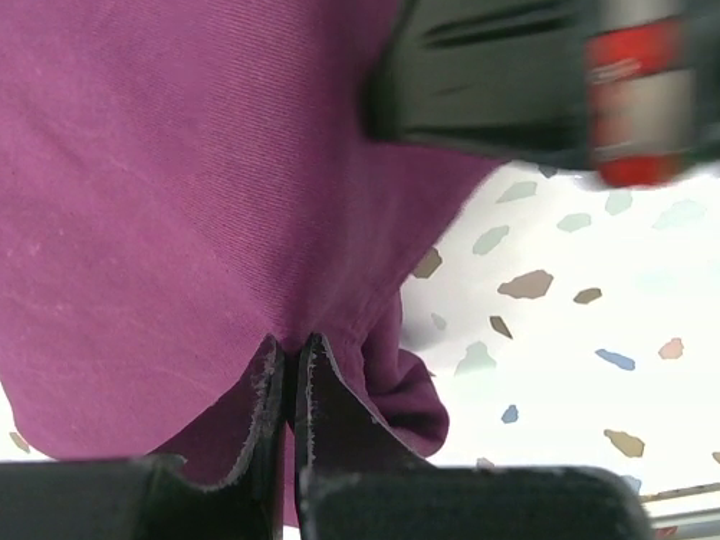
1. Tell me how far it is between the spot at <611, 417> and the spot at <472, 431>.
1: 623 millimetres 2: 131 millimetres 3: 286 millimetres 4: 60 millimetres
4
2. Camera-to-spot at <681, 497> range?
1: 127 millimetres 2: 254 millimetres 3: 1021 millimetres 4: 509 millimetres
2
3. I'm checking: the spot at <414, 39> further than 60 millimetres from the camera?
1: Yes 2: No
1
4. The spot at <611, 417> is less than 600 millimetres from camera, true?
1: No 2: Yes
2
